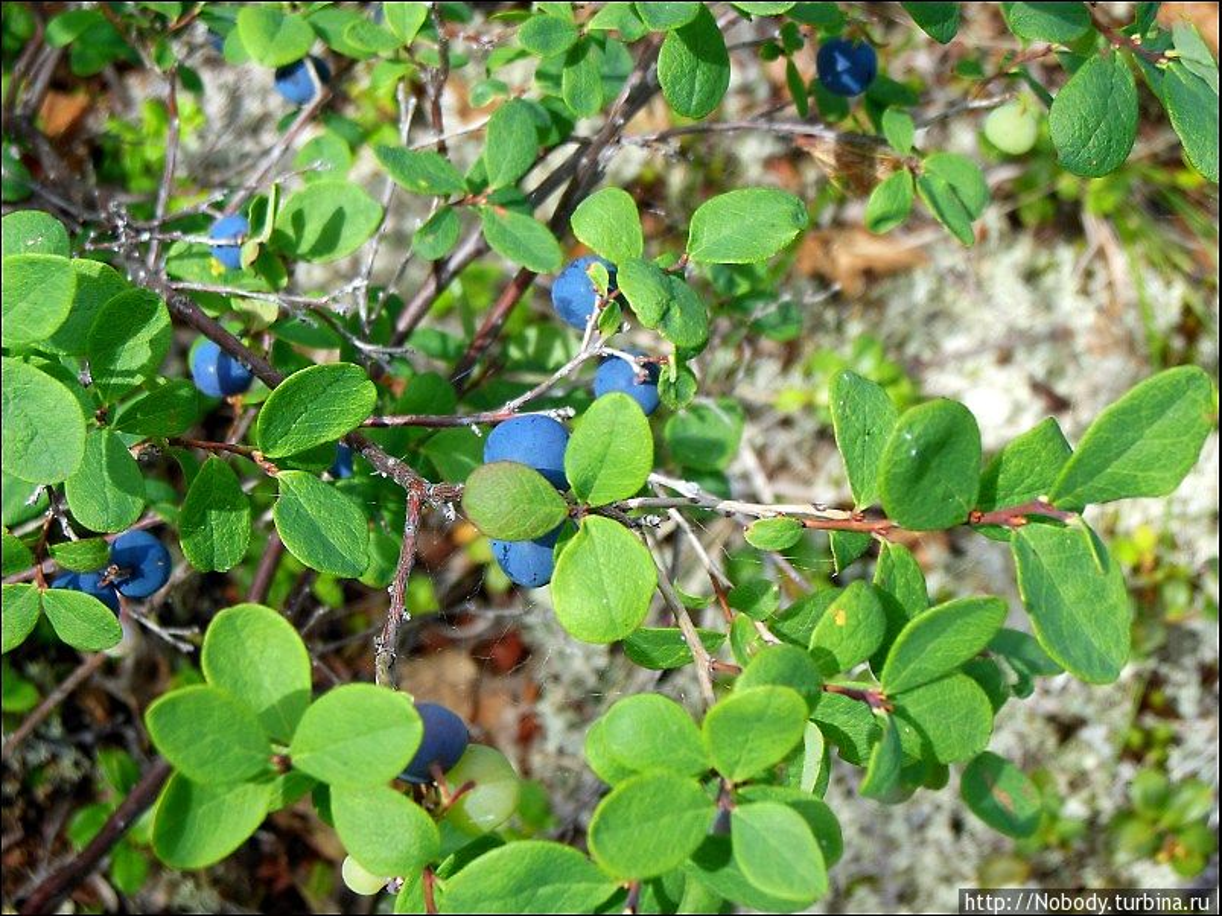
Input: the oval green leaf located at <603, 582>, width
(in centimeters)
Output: 1.2 cm.
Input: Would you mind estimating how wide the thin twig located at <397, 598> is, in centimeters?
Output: 0.2 cm.
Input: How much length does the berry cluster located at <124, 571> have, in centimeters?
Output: 1.9 cm.
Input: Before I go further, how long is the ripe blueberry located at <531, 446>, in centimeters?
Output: 1.0 cm.
